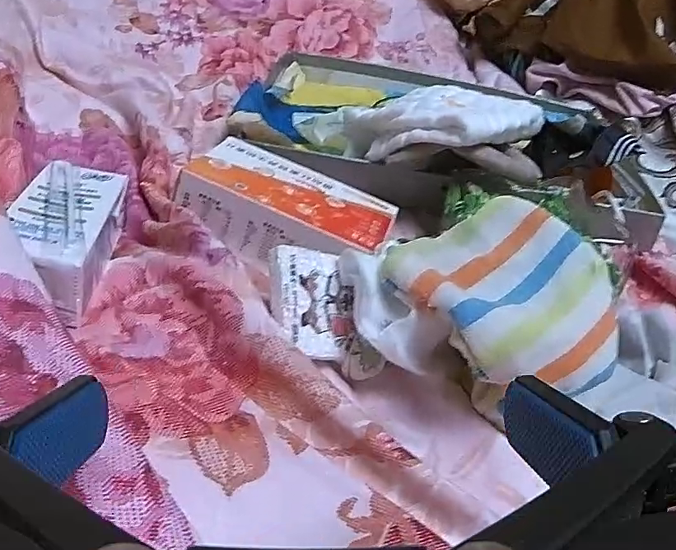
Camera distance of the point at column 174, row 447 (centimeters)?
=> Approximately 21.3cm.
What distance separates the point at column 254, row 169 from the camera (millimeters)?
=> Approximately 372mm.
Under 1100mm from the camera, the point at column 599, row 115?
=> Yes.
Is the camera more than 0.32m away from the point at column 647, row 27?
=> Yes.
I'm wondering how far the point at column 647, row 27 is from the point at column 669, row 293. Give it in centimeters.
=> Approximately 35.8cm.
